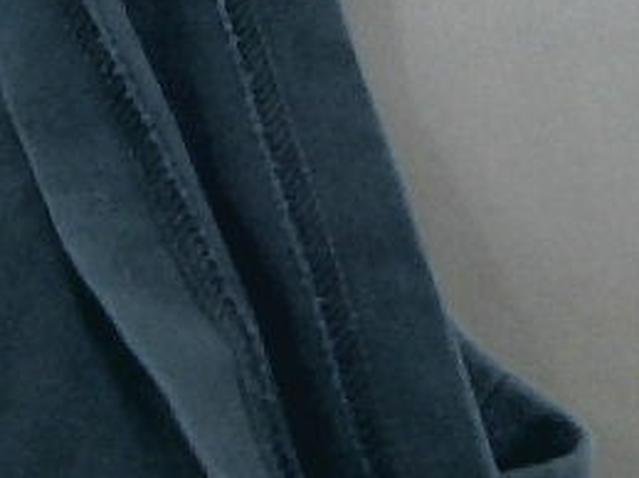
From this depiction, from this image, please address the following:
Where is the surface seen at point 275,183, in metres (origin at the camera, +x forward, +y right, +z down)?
(0.196, -0.008, -0.010)

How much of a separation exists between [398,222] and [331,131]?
0.020m

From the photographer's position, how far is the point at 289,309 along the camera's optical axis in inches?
7.52

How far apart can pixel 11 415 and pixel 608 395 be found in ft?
0.336

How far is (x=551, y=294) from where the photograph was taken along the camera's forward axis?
0.649 ft

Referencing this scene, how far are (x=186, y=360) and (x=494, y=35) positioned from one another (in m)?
0.080

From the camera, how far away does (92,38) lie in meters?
0.200

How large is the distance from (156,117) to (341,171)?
3.4 centimetres

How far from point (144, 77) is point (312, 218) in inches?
1.54

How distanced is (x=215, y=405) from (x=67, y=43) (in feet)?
0.229

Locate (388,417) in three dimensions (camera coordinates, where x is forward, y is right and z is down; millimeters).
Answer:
(183, 11, 29)

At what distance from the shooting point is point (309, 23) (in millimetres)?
201

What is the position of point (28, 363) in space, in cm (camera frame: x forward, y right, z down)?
(19.9, -5.1, 2.2)

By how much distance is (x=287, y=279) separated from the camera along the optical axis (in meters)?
0.192

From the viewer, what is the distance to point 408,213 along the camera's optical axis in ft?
0.631

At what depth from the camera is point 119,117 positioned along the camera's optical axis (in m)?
0.199

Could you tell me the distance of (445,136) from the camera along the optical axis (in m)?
0.204

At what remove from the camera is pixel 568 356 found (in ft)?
0.643
